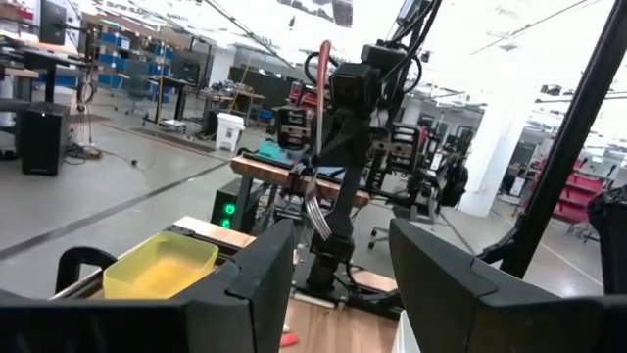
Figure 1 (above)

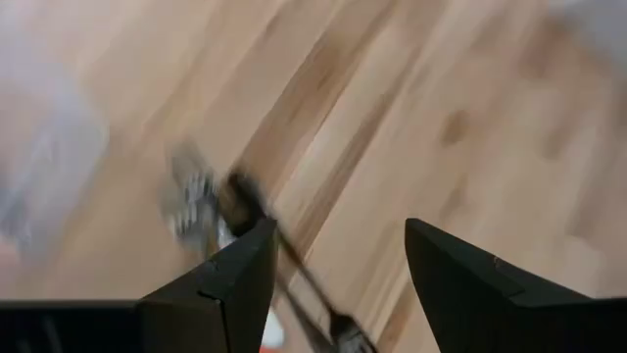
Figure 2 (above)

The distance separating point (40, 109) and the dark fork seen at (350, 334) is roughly 0.30 m.
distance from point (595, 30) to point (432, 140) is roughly 0.23 m
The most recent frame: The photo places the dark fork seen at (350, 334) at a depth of 0.26 m.
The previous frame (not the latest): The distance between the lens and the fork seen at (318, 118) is 0.38 m.
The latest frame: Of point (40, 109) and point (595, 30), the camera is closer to point (40, 109).
